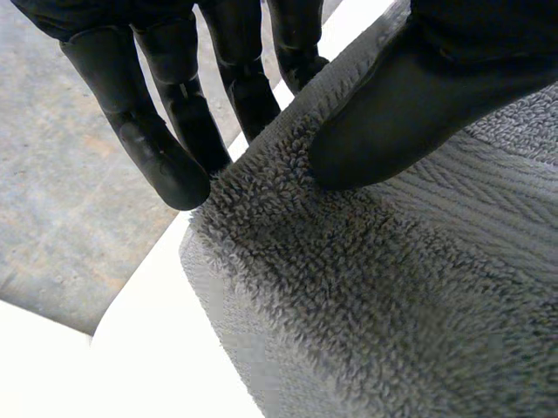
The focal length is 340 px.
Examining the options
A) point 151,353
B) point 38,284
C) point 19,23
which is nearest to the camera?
point 151,353

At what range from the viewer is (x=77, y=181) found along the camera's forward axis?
0.480 meters

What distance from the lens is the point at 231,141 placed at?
556 mm

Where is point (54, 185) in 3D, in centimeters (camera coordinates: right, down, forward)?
(-31.2, -3.7, 46.9)

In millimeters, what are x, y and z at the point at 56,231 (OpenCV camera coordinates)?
(-318, 27, 483)

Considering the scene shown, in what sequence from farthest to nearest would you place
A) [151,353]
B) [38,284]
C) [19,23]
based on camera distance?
[38,284]
[19,23]
[151,353]

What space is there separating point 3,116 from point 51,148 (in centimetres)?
6.1

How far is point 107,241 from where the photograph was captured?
51.4 cm

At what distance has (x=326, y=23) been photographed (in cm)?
56.3

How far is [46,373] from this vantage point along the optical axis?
414mm

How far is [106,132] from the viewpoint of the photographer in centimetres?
48.1

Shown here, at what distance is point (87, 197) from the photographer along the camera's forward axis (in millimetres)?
489

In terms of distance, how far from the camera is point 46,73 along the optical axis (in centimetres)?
43.7

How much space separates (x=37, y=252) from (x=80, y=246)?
0.054m

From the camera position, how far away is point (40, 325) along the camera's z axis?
1.558 feet

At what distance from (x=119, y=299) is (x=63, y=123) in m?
0.263

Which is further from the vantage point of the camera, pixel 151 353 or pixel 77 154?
pixel 77 154

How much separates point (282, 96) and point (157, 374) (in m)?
0.400

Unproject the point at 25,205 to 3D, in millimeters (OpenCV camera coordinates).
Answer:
(-345, -9, 461)

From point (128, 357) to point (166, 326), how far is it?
0.071 metres

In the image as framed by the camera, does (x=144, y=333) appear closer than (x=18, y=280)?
Yes

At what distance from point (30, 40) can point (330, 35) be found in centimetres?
39.7
